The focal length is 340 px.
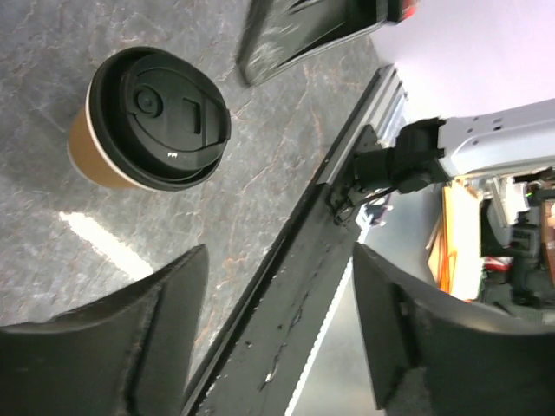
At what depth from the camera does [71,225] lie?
0.829ft

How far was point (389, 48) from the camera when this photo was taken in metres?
0.698

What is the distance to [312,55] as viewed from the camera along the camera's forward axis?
17.2 centimetres

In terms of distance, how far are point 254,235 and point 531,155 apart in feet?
1.076

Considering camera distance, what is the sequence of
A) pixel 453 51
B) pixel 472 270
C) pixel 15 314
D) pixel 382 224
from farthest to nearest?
pixel 472 270 > pixel 453 51 > pixel 382 224 > pixel 15 314

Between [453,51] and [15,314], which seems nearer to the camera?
[15,314]

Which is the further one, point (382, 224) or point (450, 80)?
point (450, 80)

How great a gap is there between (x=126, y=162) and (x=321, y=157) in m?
0.344

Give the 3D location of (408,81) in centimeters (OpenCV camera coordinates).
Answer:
(27.5, -27.7, 73.4)

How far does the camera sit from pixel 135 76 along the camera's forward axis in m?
0.184

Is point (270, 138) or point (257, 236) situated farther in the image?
point (270, 138)

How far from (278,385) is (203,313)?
0.461 ft

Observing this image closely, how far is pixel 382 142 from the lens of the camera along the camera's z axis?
2.095 ft

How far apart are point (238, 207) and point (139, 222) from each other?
11.3cm

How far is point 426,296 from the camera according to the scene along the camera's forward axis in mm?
90

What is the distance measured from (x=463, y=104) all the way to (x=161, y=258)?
27.70 inches

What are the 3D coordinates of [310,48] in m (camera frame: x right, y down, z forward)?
(0.014, -0.081, 0.170)

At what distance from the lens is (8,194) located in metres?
0.227

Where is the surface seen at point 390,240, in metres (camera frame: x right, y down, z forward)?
(0.202, 0.058, 0.634)

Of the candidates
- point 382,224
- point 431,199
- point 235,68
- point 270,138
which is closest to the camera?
point 235,68

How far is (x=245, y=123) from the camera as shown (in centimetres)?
39.1

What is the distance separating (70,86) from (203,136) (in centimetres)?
13.2

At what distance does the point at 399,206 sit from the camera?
0.671m
